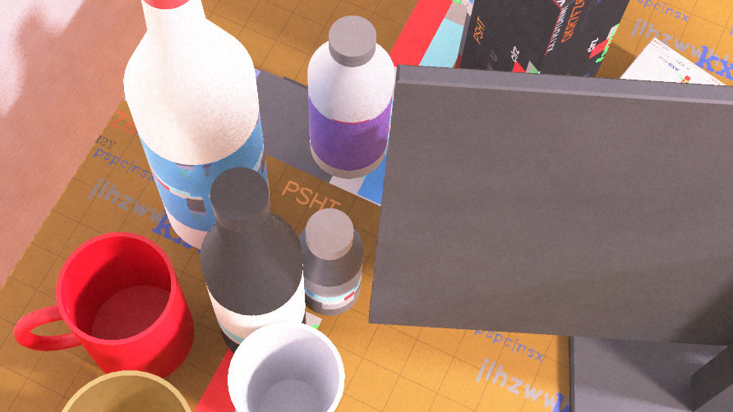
[request] Estimate how far from the lens the mug seen at (117, 306) is. Report lengths in meters. A rough figure will do.
[reply] 0.78 m from the camera.
[request] Say which is more distant from the camera: the spot at (364, 287) or the spot at (398, 164).
[reply] The spot at (364, 287) is deeper.
[request] Is the bottle seen at (331, 262) further away from the camera than the spot at (55, 208)? True or false?
[reply] false
[request] how much behind the spot at (209, 366) is the spot at (42, 143)
Report lengths in meters. A rough figure will do.
[reply] It's 0.24 m farther away.
[request] Depth of the spot at (233, 166) from the viewer in meters? A rough figure will do.
[reply] It's 0.69 m away.
[request] Please tell me the depth of the spot at (310, 223) as seen from the camera. Report lengths in meters. A rough figure will do.
[reply] Roughly 0.70 m.
